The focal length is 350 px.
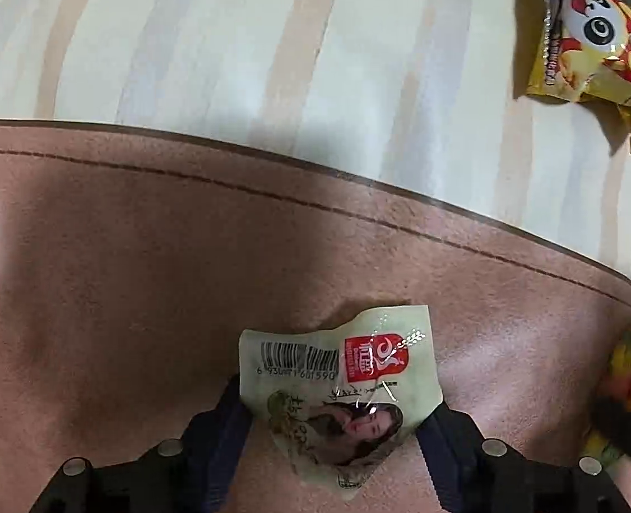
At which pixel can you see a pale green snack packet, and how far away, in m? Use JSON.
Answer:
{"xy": [338, 375], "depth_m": 0.095}

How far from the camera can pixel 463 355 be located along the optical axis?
0.104m

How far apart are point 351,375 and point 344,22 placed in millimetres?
108

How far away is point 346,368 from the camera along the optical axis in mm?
95

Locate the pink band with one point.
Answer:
[102,275]

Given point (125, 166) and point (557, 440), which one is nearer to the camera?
point (125, 166)

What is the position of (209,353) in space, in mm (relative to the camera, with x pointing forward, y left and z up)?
(100, 33, -30)

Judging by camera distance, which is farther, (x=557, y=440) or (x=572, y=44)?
(x=557, y=440)

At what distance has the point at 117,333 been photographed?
0.317 ft

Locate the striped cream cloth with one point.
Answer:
(270, 22)

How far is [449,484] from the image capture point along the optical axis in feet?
0.228

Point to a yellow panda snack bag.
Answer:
(601, 39)

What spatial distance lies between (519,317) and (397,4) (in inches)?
4.54

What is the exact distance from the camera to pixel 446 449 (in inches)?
3.04

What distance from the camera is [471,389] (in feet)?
0.348

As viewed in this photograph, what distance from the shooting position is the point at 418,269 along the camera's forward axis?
0.338 feet

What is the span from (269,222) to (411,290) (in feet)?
0.156

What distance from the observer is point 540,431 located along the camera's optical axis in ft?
0.365

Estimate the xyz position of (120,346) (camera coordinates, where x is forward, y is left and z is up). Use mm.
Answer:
(97, 64, -28)

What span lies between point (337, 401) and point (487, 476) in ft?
0.157
